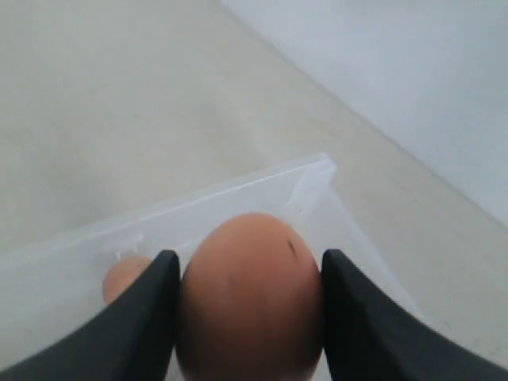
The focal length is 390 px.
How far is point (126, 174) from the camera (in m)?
0.369
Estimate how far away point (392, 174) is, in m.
0.446
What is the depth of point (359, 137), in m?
0.474
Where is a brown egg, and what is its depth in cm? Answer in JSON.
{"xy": [251, 309], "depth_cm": 9.1}
